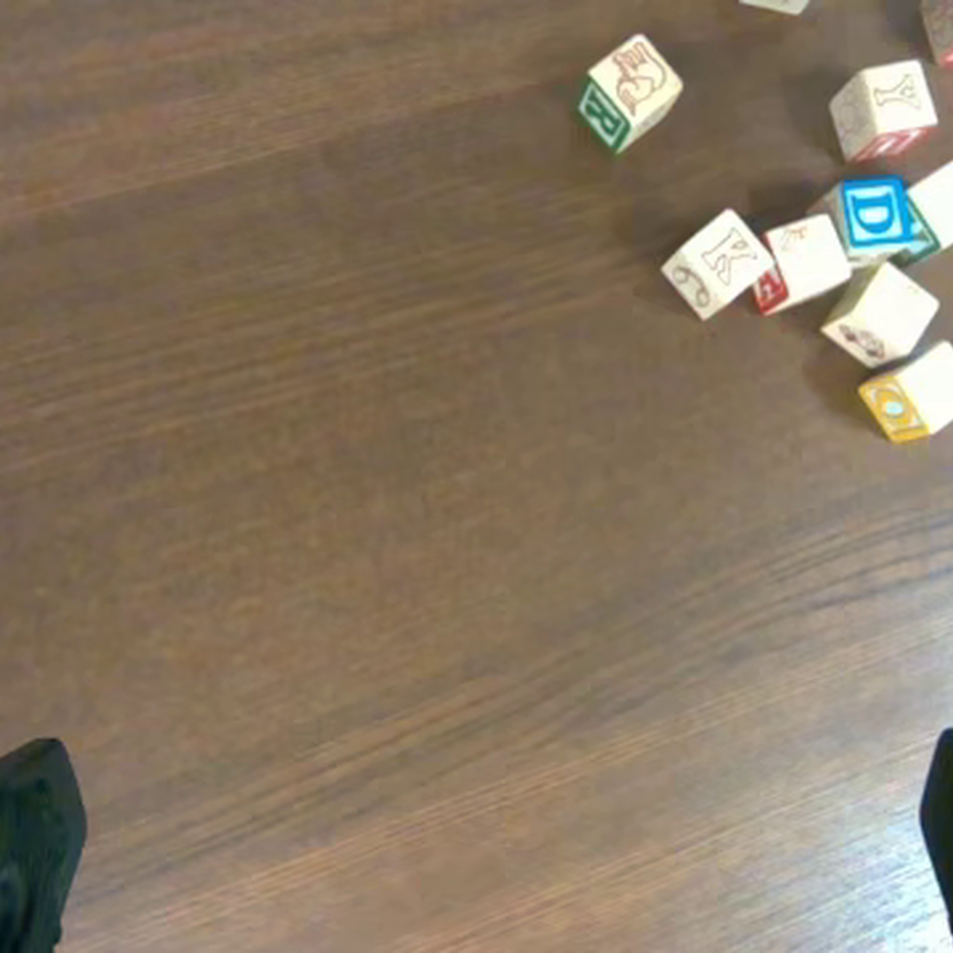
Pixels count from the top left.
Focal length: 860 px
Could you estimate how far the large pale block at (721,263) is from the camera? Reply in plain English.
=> About 35.8 centimeters.
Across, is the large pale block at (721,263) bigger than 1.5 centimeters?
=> yes
